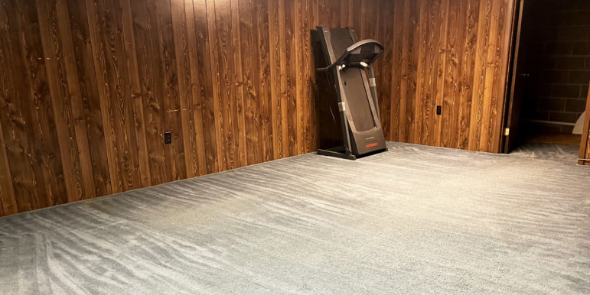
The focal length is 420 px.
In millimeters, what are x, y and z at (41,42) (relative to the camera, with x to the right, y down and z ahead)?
(-1723, -716, 2910)

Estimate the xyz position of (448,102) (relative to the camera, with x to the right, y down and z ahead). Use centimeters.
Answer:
(177, -52, 475)

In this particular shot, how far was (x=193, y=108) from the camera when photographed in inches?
146

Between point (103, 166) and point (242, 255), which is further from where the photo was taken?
point (103, 166)

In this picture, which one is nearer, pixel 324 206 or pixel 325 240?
pixel 325 240

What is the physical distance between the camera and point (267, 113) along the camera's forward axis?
4.28 meters

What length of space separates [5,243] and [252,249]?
4.82 ft

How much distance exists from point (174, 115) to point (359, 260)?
217 centimetres

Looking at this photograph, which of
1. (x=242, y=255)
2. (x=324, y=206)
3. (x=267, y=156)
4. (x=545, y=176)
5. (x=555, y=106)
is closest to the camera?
(x=242, y=255)

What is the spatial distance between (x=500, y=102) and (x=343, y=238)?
9.54 feet

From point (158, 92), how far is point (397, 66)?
9.59 feet

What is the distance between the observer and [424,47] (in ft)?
15.9

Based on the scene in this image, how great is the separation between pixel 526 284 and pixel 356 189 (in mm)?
1585

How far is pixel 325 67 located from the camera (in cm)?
457

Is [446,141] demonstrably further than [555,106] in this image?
No

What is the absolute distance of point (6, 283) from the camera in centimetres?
203

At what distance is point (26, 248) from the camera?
2416 millimetres

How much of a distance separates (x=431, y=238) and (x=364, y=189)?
3.25 ft

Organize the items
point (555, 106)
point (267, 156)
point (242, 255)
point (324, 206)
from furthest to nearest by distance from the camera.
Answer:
point (555, 106), point (267, 156), point (324, 206), point (242, 255)

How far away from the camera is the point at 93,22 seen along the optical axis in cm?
310

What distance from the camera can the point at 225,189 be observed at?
344cm

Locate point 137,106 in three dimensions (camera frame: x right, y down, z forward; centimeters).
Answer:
(-126, -33, 339)

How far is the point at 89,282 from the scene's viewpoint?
202cm
